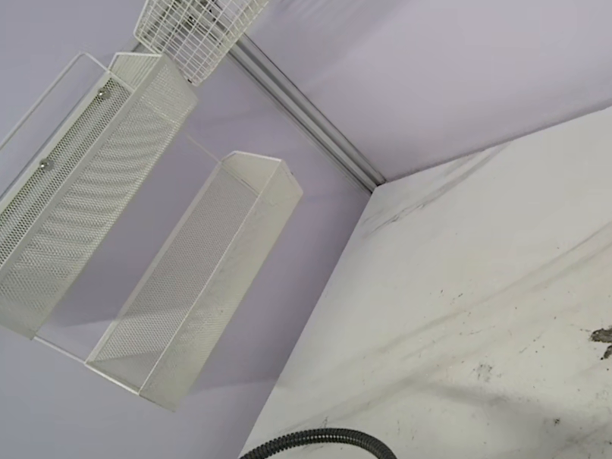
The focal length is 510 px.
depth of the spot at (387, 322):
0.637 metres.
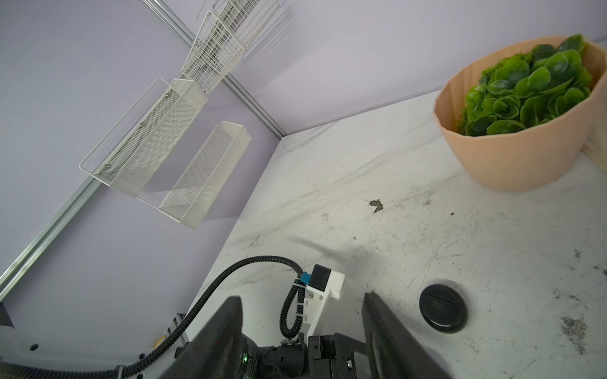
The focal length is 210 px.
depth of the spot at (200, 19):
0.637 metres.
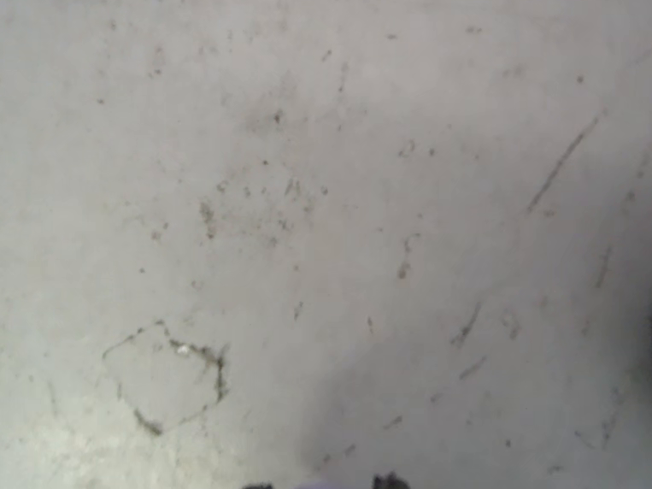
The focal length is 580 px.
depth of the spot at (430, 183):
0.109 metres.
